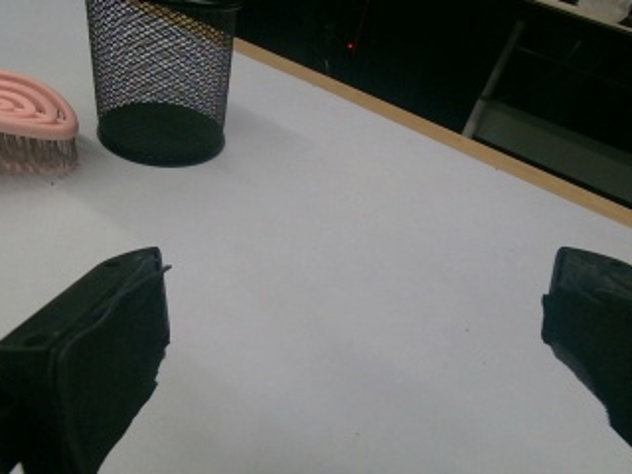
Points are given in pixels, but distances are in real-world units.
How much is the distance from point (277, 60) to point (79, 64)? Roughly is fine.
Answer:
approx. 0.25 m
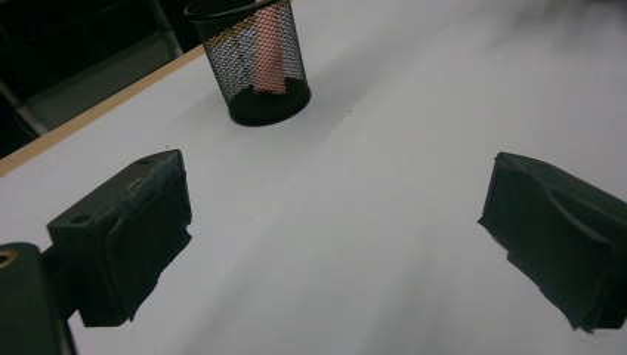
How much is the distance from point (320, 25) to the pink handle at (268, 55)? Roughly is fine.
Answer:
approx. 0.25 m
